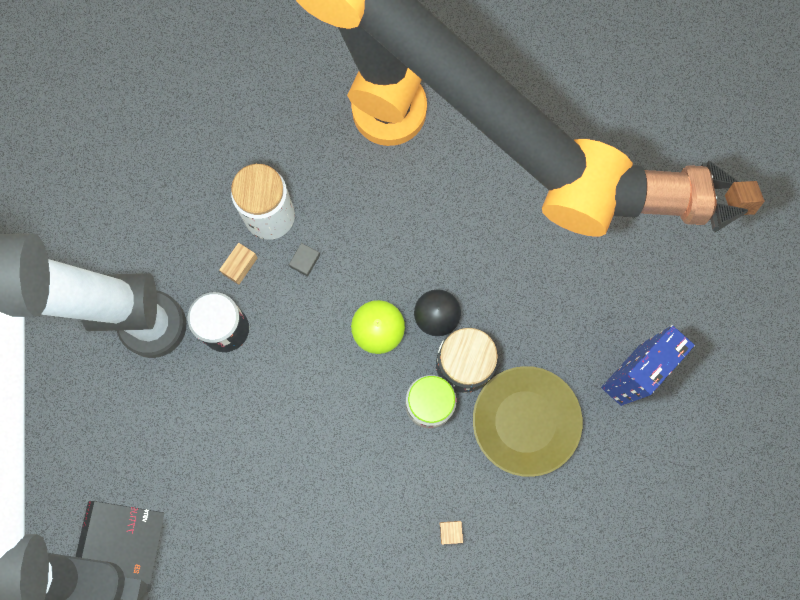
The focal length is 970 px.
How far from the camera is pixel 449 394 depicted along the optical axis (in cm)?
139.6

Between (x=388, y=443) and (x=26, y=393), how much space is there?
55.8 cm

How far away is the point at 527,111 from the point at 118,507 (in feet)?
2.382

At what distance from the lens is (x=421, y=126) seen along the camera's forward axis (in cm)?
156.2

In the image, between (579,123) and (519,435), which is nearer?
(519,435)

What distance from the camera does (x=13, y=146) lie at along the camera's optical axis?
5.135ft

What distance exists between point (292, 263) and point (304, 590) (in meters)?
0.491

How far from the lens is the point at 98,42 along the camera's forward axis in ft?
5.249

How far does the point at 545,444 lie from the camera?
1475 mm

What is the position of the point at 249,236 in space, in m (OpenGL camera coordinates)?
(-0.237, 0.100, -1.538)

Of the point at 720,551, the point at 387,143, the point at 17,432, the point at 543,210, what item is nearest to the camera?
the point at 17,432

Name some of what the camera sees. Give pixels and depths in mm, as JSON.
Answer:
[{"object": "plate", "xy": [527, 421], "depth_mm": 1481}, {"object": "block", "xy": [745, 196], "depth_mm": 1312}]

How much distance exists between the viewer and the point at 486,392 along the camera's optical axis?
1.472 meters

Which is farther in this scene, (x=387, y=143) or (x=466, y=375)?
(x=387, y=143)

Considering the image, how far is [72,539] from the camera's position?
4.753 feet

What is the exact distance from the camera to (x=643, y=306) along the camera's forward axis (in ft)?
4.987

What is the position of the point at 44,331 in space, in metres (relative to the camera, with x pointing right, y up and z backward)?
(-0.550, -0.049, -1.508)

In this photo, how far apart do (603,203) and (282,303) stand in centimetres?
53.0
